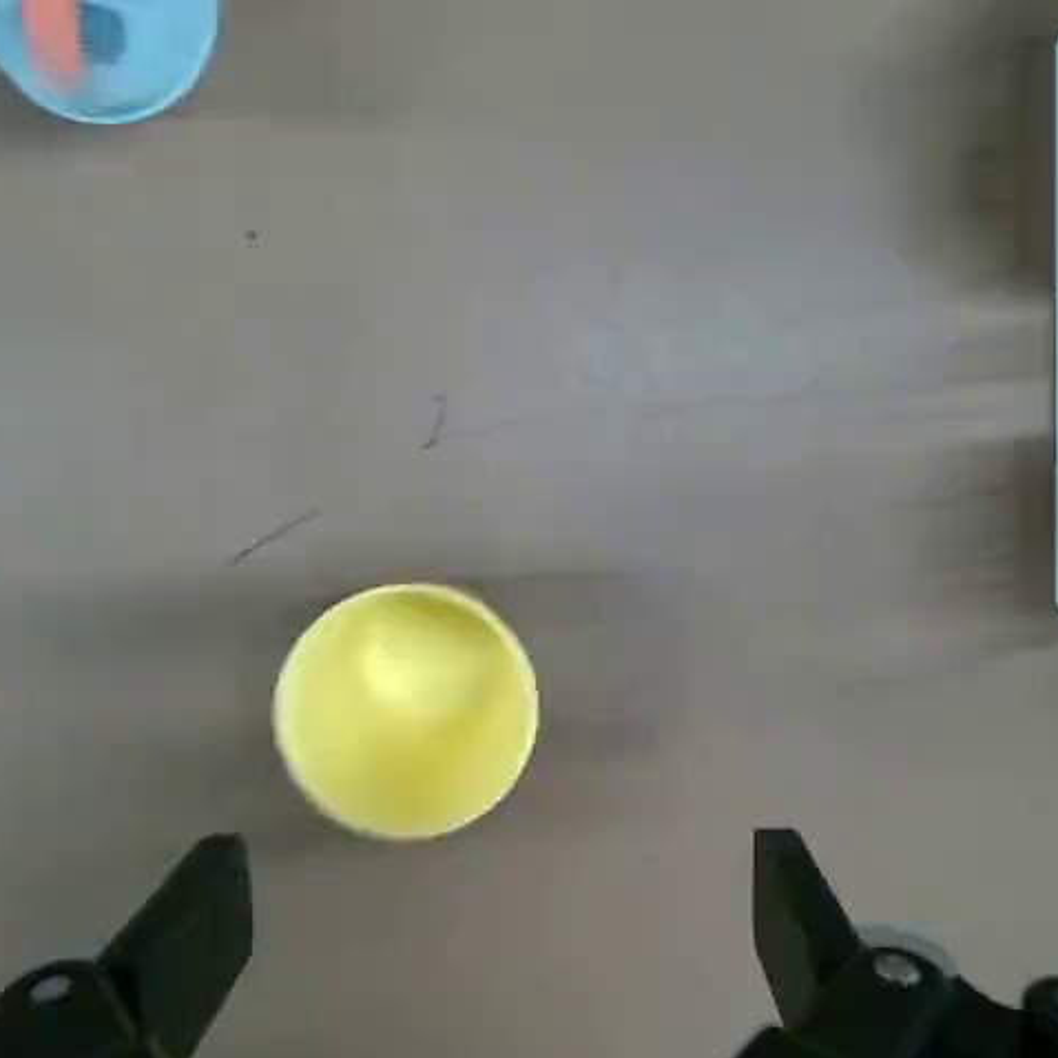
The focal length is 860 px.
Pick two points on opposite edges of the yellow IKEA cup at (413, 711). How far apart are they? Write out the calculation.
Actual size ~ 7.8 cm
Edges: (275, 711), (536, 711)
Size in the image = 536 - 275 = 261 px
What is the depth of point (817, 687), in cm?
34.1
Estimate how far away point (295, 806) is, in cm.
33.7
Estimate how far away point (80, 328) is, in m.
0.318
